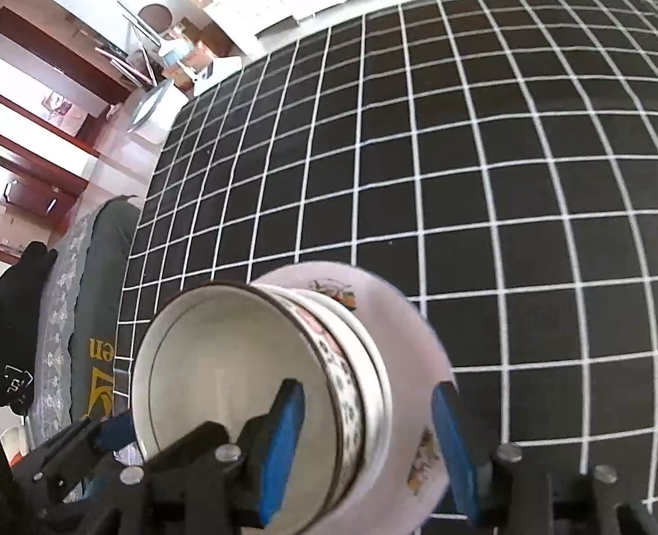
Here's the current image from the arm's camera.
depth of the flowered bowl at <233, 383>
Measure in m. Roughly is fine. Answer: 0.14
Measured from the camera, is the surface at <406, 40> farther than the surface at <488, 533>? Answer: yep
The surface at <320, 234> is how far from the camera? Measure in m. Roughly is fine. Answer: 0.27
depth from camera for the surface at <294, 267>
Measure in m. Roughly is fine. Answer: 0.21
